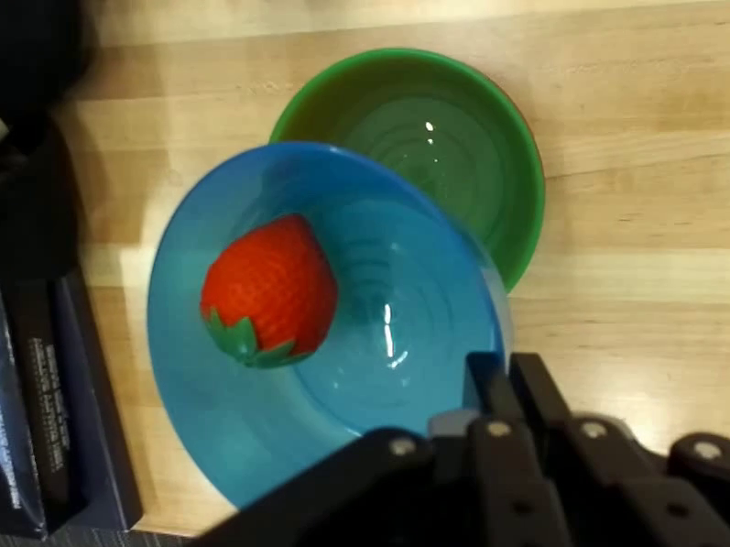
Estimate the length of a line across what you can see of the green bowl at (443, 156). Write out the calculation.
Physical size ≈ 11.8 cm
Edges: (320, 72), (543, 213)
Apparent size = √((543 − 320)² + (213 − 72)²) = 264 px
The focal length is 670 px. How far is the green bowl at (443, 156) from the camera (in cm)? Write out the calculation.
Depth = focal length × physical size ÷ apparent size = 670 × 11.8 ÷ 264 = 29.9 cm
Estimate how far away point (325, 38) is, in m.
0.328
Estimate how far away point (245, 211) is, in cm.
20.8
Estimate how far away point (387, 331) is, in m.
0.225
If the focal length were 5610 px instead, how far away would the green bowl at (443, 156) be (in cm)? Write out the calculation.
Depth = focal length × physical size ÷ apparent size = 5610 × 11.8 ÷ 264 = 250.8 cm
